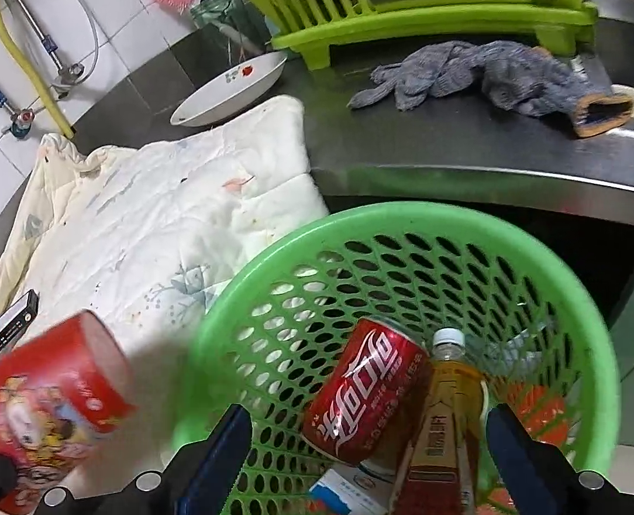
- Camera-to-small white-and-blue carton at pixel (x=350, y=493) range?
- Relative to the camera, the small white-and-blue carton at pixel (x=350, y=493) sits at a depth of 25.7 cm.
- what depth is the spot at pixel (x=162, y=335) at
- The spot at pixel (x=162, y=335) is at a depth of 23.6 cm.
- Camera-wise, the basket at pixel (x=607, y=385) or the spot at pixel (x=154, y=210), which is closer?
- Comparing how far the basket at pixel (x=607, y=385) and the spot at pixel (x=154, y=210) are from the camera, the nearer is the basket at pixel (x=607, y=385).
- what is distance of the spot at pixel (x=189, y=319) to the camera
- The spot at pixel (x=189, y=319) sits 25.3 cm from the camera.
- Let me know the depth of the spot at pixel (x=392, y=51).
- The picture puts the spot at pixel (x=392, y=51) at a depth of 38.8 cm.
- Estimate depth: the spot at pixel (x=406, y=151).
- From where the picture was taken, the spot at pixel (x=406, y=151) is about 24.7 cm away.
